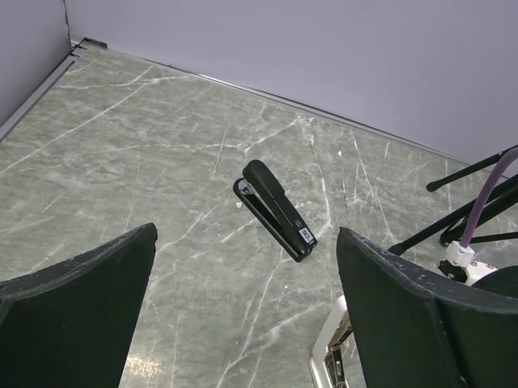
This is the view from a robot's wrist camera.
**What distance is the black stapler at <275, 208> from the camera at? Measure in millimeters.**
433 millimeters

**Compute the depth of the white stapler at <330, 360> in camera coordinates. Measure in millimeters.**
333 millimeters

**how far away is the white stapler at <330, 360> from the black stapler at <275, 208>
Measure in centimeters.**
19.3 centimeters

